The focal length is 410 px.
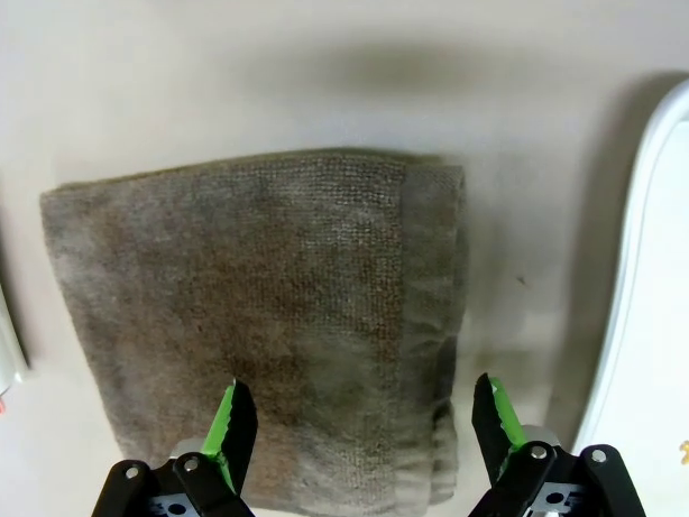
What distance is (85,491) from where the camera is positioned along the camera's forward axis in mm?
222

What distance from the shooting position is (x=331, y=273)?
5.19 inches

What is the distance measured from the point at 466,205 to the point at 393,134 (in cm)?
3.4

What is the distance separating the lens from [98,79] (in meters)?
0.132

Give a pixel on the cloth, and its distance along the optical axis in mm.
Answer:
(269, 315), 141 mm

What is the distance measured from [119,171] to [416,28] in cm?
12.1

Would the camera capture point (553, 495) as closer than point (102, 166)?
Yes

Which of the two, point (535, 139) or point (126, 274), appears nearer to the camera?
point (535, 139)

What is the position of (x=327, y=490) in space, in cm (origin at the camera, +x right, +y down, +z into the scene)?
(-0.8, 10.4, 16.4)

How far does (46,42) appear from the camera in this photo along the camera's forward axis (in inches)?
5.04

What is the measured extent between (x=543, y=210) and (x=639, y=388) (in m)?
0.098

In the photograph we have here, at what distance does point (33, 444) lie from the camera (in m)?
0.215

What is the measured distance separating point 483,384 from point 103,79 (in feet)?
0.594

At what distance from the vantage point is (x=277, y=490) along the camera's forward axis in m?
0.172

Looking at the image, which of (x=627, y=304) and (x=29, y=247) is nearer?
(x=627, y=304)

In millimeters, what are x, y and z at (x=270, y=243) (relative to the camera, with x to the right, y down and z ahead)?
(-24, -5, 132)

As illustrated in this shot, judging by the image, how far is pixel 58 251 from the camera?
14.2cm

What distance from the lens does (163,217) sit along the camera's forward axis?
133 mm
